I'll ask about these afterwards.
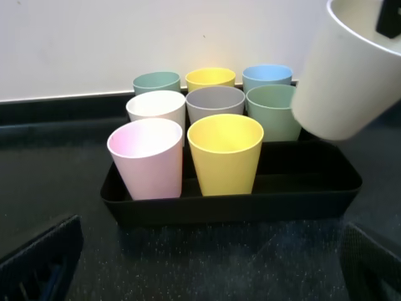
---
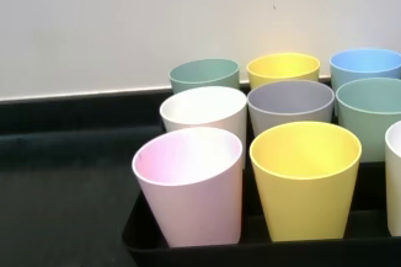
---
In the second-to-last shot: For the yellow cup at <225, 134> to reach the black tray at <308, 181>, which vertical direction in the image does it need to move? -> down
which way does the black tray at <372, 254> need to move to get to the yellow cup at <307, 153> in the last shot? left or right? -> left
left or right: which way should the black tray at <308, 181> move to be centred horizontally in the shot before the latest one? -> left
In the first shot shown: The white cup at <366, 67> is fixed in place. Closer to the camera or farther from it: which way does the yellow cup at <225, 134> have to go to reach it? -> closer
